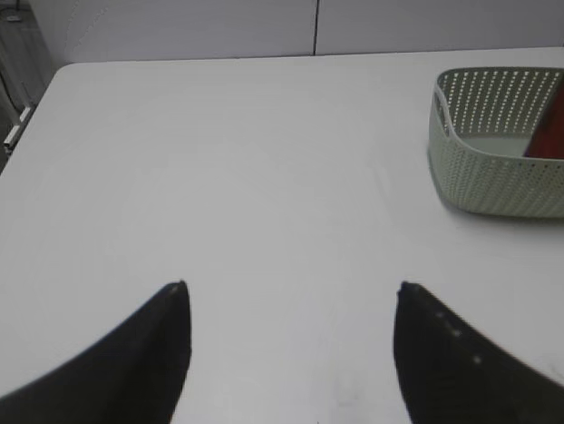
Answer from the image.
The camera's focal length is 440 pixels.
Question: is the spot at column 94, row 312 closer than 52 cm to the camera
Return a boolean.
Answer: True

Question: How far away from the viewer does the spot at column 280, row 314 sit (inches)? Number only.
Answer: 15

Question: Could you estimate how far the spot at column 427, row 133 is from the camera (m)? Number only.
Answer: 0.57

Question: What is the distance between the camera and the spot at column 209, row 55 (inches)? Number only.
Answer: 27

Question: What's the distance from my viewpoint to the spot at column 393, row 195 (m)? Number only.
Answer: 0.49

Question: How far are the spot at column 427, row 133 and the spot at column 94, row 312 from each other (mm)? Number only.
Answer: 433

